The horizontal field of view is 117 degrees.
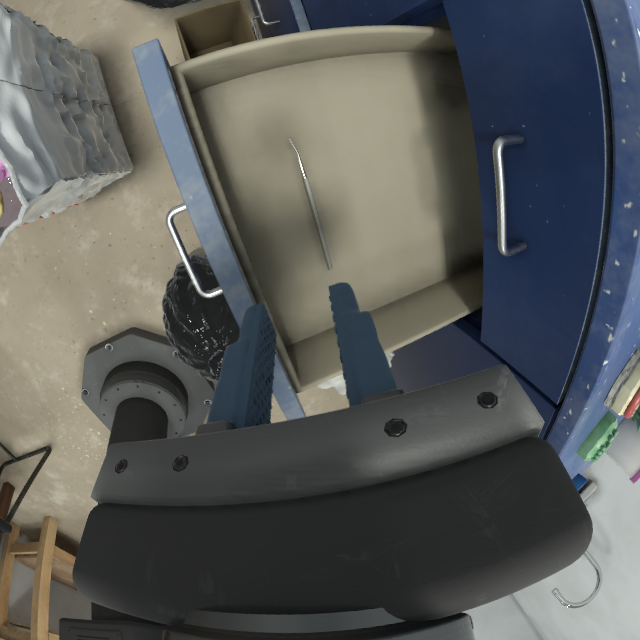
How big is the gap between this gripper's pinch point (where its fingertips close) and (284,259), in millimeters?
187

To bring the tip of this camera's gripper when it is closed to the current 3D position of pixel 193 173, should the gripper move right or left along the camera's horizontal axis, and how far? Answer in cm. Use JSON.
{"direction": "left", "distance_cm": 7.0}

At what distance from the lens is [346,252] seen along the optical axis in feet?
1.14

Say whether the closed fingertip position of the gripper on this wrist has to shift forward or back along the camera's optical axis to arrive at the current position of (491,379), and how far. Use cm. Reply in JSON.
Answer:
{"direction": "back", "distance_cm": 9.2}

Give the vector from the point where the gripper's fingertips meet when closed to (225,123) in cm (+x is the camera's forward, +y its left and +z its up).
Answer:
(9.0, 7.9, 17.8)

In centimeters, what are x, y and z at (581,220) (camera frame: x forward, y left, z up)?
(14.9, -17.2, 6.6)

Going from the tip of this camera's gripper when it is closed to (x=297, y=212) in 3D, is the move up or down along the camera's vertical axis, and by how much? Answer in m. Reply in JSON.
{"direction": "up", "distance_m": 0.106}

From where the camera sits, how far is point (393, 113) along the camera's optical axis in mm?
284

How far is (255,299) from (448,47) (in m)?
0.34

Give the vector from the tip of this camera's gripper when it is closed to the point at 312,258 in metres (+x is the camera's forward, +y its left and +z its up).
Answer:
(0.184, -0.001, 0.063)

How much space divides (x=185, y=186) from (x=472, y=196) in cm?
35.5

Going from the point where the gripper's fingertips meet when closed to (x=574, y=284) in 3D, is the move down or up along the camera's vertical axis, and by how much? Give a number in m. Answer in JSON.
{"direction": "up", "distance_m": 0.021}

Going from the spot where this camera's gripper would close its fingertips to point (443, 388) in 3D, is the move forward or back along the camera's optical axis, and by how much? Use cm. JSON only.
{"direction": "back", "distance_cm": 8.9}

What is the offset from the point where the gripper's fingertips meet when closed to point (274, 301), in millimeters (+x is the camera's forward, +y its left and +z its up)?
(194, 42, 16)

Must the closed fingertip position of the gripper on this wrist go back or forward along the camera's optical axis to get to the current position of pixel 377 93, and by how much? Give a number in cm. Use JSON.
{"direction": "forward", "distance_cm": 11.5}

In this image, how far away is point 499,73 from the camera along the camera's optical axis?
14.8 cm

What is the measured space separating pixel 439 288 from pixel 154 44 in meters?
0.40

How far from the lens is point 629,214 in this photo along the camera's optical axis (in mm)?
110

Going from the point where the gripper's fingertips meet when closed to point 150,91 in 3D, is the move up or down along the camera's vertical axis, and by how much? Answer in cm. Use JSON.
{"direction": "up", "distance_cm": 13.4}

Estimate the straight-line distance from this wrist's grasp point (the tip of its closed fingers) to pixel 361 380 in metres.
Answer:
0.07
